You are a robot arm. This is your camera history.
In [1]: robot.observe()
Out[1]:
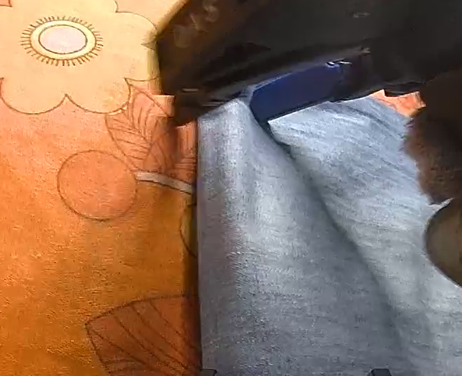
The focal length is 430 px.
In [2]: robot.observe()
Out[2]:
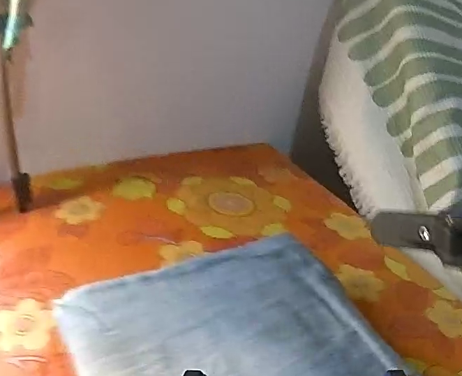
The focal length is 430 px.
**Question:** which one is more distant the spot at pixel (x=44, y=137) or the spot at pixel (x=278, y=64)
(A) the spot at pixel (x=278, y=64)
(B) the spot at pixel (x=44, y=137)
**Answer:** A

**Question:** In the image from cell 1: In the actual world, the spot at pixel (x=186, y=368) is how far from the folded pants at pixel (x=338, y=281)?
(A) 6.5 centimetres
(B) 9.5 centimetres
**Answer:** A

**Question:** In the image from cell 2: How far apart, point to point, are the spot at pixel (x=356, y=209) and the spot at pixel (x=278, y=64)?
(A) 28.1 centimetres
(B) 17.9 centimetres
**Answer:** A

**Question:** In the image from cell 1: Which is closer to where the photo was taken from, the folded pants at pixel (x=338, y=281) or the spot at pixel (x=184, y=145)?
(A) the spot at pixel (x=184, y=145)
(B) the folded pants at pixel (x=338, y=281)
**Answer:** B

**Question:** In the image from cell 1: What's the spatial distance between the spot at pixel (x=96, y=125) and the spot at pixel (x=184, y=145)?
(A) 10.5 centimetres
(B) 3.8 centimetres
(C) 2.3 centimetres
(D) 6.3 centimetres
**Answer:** B

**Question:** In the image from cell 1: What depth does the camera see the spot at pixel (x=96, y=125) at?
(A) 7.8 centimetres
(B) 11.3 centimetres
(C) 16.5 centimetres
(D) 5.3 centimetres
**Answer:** C

